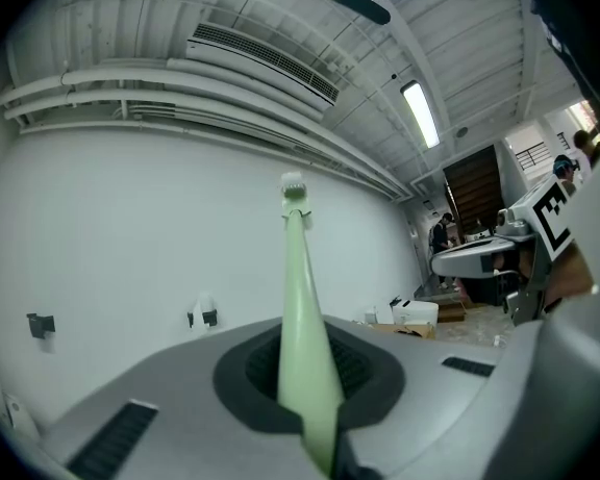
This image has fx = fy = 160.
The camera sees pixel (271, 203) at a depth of 137 centimetres.
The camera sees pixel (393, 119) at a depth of 154 centimetres.
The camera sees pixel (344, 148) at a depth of 158 centimetres.
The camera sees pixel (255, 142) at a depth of 137 centimetres.
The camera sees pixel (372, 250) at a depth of 214 centimetres.
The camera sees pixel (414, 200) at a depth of 402 centimetres.
